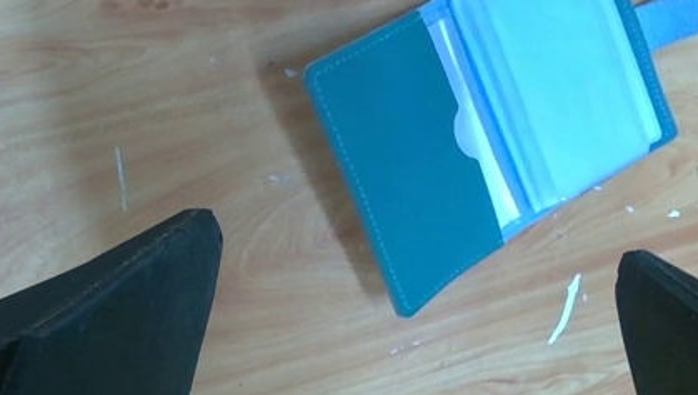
Weighing the spot at column 200, row 44 against the spot at column 628, row 109 for camera distance, the nearer is the spot at column 200, row 44.
The distance between the lens and the spot at column 122, row 337 is 12.4 cm.
The depth of the spot at column 129, row 135 is 25.8 cm.
The depth at the spot at column 517, row 4 is 28.3 cm.
Relative to the camera, the spot at column 438, row 44 sits at a depth of 27.2 cm.
